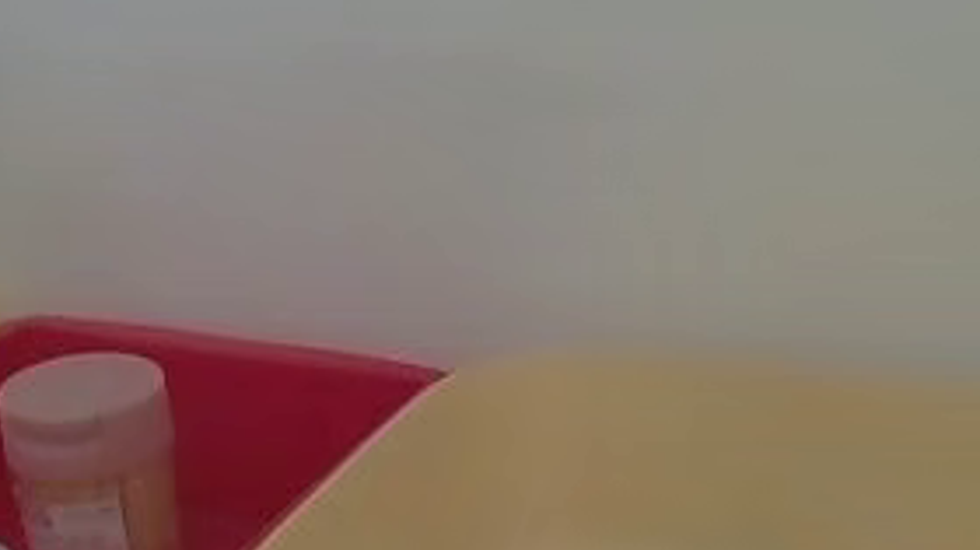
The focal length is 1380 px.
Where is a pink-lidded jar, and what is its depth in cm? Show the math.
Pixel: (89, 432)
Edges: (21, 510), (173, 485)
Span in pixels = √((173 - 21)² + (510 - 485)²) = 154 px
Real span ≈ 4.5 cm
Distance from the camera = focal length × real span / span in pixels = 1380 × 4.5 / 154 = 40.3 cm
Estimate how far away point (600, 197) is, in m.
0.467
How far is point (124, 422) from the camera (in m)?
0.411
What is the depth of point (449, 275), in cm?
49.5
